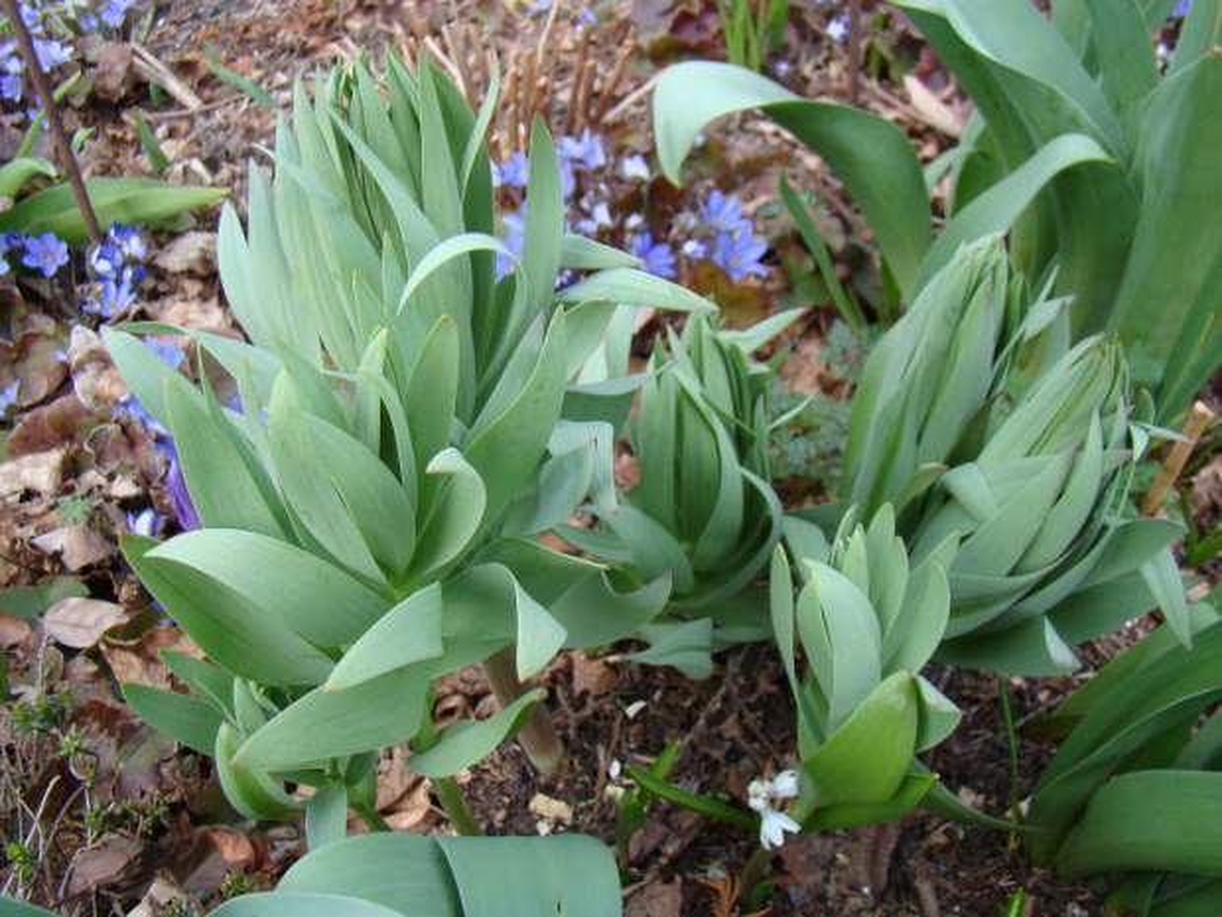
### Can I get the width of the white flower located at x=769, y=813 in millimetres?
~22 mm.

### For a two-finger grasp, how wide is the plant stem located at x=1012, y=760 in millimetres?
~3 mm.

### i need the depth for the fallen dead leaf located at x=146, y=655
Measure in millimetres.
~754 mm.

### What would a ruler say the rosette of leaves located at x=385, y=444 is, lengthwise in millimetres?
~239 mm.

